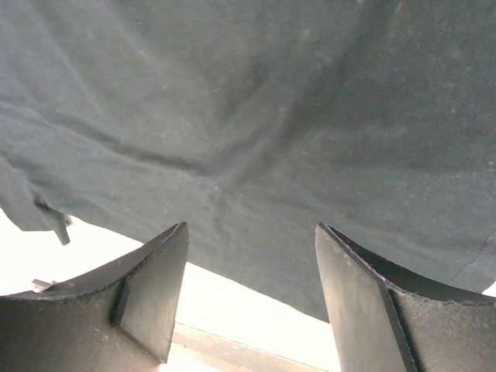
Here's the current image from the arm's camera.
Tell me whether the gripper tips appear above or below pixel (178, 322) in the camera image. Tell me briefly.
In the camera image, the gripper tips are above pixel (178, 322).

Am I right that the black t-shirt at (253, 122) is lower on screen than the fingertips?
No.

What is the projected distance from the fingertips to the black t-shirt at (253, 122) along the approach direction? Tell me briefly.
The black t-shirt at (253, 122): 6.8 cm.

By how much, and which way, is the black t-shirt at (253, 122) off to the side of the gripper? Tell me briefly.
Approximately 0.1 cm to the right.

